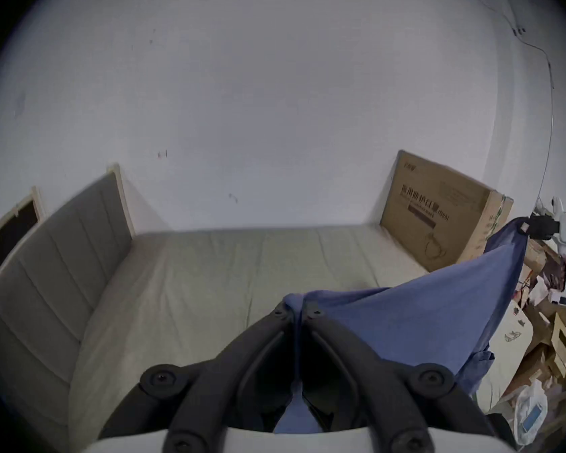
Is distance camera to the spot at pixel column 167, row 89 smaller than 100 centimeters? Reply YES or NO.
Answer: YES
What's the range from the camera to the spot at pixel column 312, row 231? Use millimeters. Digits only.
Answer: 1036
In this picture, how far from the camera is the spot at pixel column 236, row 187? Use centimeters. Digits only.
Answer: 90.4
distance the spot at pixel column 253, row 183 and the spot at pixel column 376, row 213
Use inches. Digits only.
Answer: 31.5
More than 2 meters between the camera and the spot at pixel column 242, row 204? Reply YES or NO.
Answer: NO
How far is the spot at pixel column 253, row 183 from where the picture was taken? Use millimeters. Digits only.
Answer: 910
